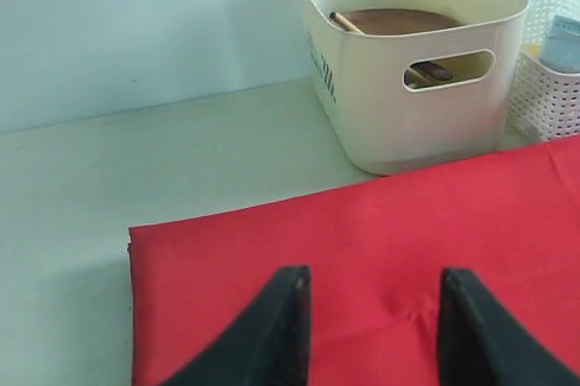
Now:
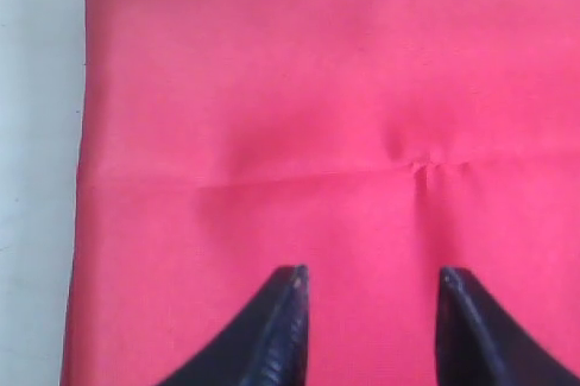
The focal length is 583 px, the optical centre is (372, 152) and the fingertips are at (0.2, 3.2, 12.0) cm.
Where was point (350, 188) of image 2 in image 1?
[362, 345]
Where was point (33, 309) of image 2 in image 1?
out of view
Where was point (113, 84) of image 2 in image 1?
[155, 312]
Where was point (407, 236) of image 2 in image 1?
[415, 370]
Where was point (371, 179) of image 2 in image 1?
[378, 335]
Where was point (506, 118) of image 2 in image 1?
[477, 265]
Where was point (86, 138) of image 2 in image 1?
[136, 353]
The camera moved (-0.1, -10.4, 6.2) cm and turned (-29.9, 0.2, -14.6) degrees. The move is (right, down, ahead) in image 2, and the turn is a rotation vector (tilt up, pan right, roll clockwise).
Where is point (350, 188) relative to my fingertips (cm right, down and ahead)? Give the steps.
Same point in image 1: (362, 345)
Lens distortion: small
Without the rotation = (362, 345) rotated by (29.9, -0.2, 14.6) degrees = (352, 27)
Parallax in y = 27 - 188 = -161 px
Pixels from centre = 27 - 152 = -125 px
Depth = (focal length * move down - pixels from centre * move ahead) / parallax = (583 * (-10.4) - (-125) * 6.2) / (-161) = (-6063.2 - (-775)) / (-161) = -5288.2 / (-161) = 32.8 cm
Right of the camera = (x - centre x) * depth / focal length = (350 - 372) * 32.8 / 583 = -1.2 cm
Down from the camera = (y - centre y) * depth / focal length = (188 - 152) * 32.8 / 583 = 2.0 cm
From the fingertips = (right, down, depth) - fingertips = (-1.2, 2.0, 32.8) - (0.2, 3.2, 12.0) = (-1.4, -1.2, 20.8) cm
Would the fingertips close on that exact spot? no
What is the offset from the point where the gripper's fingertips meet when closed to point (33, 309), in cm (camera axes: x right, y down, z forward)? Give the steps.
Same point in image 1: out of view, so can't triangulate
Depth: about 28.0 cm
Right of the camera: about -16.1 cm
Down from the camera: about 7.4 cm
From the fingertips = (right, down, depth) - fingertips = (-16.1, 7.4, 28.0) - (0.2, 3.2, 12.0) = (-16.3, 4.2, 16.0) cm
Would the fingertips close on that exact spot? no
